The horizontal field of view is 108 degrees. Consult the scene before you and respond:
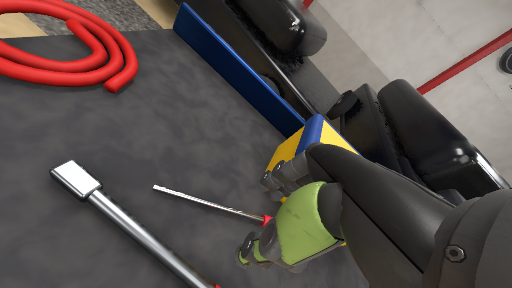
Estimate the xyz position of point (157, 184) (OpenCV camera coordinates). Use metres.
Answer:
(-0.175, 0.072, 0.336)

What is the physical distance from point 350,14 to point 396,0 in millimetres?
962

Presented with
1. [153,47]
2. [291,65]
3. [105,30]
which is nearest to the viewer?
[105,30]

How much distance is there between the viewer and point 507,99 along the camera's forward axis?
4.601m

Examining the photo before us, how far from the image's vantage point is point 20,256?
209 mm

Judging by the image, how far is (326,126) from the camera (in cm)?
47.7

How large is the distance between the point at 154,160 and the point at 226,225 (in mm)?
186

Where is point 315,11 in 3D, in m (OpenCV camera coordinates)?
(1.588, -3.535, 5.046)

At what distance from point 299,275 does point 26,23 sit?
7.781ft

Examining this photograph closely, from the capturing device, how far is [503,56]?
4.193 meters

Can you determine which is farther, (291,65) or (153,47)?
(291,65)

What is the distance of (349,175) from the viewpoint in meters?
0.082

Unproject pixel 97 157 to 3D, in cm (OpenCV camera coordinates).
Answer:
(-25.4, 2.2, 30.3)

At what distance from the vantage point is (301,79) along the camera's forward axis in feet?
7.207

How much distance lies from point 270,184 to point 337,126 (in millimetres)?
4645

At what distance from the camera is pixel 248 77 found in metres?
0.607

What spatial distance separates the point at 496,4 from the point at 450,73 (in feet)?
4.539

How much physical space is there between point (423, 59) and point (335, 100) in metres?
4.099

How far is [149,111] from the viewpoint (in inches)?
15.98

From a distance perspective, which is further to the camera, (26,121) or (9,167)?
(26,121)

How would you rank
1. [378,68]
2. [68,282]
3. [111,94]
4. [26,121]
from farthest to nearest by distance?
[378,68] → [111,94] → [26,121] → [68,282]

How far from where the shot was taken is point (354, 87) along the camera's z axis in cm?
564.7

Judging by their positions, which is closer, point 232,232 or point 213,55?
point 232,232
